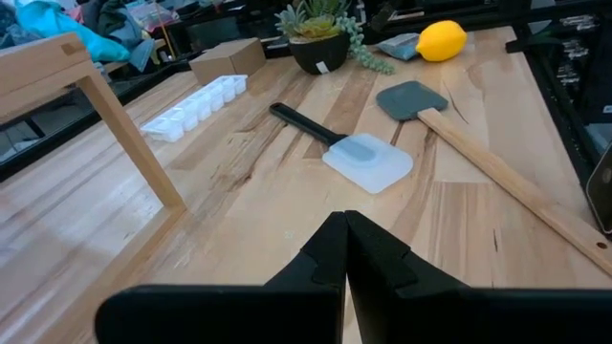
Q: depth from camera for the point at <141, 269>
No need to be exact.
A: Estimated at 25 cm.
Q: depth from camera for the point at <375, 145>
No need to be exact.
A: Estimated at 30 cm.
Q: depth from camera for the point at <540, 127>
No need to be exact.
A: Estimated at 27 cm.
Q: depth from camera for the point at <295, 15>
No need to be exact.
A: Estimated at 48 cm.
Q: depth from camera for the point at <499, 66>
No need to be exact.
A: Estimated at 38 cm.
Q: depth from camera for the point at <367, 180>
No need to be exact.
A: Estimated at 27 cm.
